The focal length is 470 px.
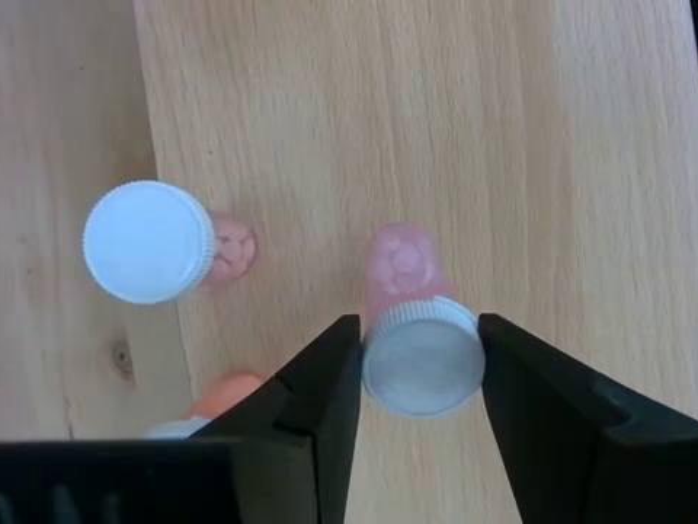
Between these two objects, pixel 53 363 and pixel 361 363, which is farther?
pixel 53 363

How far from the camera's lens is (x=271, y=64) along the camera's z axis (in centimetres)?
16.3

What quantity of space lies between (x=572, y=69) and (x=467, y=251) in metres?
0.08

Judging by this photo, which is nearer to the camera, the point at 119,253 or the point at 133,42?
the point at 119,253

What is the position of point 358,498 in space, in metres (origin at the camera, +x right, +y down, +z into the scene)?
(0.003, 0.082, 0.165)

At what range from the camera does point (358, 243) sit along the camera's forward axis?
0.538 ft

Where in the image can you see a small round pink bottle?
[402,271]

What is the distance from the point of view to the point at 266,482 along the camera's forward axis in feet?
0.14

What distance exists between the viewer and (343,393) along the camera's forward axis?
3.02 inches

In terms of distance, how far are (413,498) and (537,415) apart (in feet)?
0.34

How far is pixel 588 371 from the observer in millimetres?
75

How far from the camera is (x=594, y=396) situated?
0.07 metres

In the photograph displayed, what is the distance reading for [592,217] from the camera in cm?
16.4

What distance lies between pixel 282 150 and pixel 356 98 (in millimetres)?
31

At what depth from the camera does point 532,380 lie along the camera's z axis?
0.08 meters

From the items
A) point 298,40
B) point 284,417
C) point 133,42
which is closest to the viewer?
point 284,417

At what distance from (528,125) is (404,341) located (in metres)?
0.11

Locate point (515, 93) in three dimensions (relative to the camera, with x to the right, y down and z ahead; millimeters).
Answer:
(59, -60, 163)
